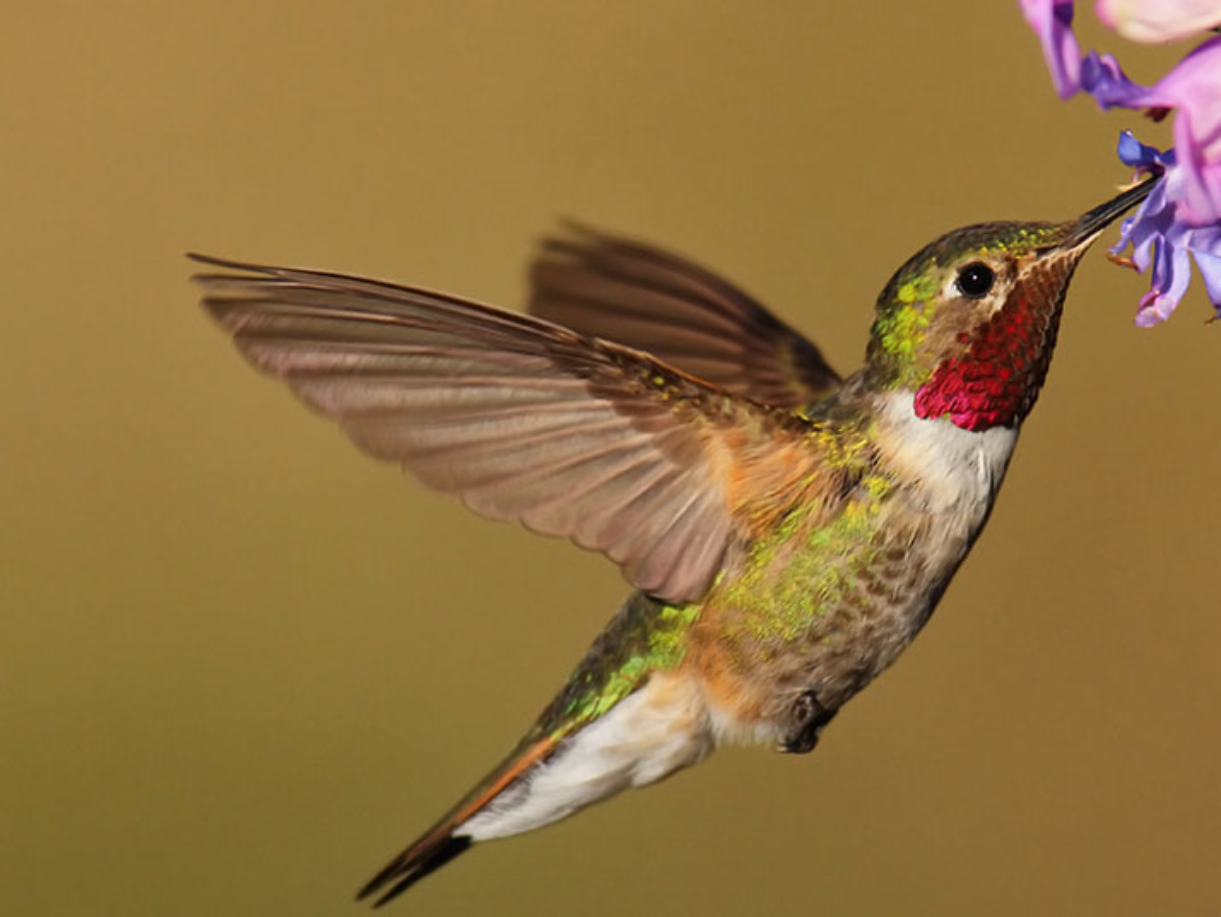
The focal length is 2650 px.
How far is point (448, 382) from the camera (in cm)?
22.9
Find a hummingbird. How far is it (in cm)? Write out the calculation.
Pixel: (683, 473)
Edge pixels: (252, 363), (1011, 452)
Size in the image = √((1011 − 252)² + (452 − 363)²) = 764 px
Real size ≈ 7.1 cm
Distance from the camera = focal length × real size / size in the image = 2650 × 7.1 / 764 = 24.6 cm
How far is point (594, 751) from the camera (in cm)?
25.9
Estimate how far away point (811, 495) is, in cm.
25.0
